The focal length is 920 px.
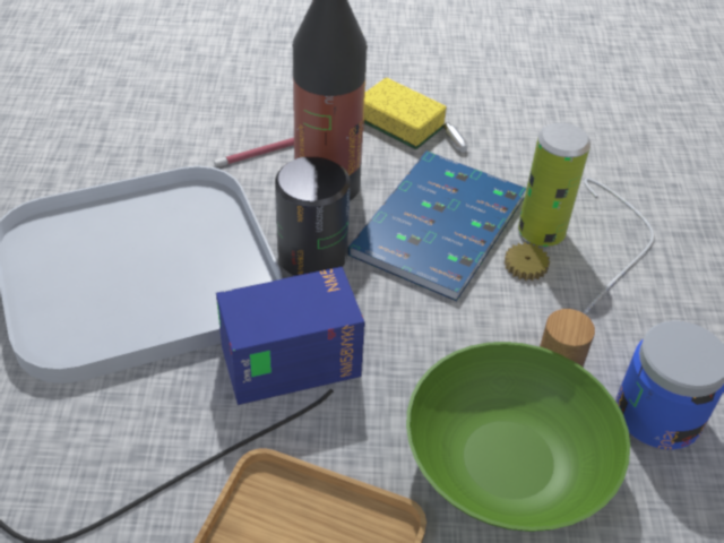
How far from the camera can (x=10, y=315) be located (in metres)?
0.91

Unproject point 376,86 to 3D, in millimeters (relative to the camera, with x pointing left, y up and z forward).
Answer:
(-18, 229, 1144)

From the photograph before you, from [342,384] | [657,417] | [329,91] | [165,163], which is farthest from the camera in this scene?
[165,163]

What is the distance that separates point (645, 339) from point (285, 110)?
1.840ft

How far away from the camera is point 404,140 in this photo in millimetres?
1116

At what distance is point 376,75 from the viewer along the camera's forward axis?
1.22 metres

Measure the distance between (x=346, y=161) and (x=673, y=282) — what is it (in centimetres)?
37.1

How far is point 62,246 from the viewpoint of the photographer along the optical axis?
97.5cm

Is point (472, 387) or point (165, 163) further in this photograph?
point (165, 163)

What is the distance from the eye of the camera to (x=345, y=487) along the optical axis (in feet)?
2.58

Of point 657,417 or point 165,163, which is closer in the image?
point 657,417

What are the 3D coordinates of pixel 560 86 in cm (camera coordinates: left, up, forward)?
(-26.2, 24.4, 121.7)

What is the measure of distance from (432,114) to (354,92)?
7.62 inches

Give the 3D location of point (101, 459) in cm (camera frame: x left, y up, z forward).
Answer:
(22.7, -16.4, 80.2)

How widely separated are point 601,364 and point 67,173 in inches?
24.70

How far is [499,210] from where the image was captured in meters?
1.02

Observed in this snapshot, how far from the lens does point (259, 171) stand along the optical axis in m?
1.07

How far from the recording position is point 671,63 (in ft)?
4.15

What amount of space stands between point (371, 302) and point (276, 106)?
0.35m

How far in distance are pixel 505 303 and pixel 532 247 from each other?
82 millimetres

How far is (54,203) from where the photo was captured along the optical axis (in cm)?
100.7

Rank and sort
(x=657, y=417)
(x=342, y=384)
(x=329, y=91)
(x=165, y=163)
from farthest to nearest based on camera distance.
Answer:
(x=165, y=163), (x=329, y=91), (x=342, y=384), (x=657, y=417)
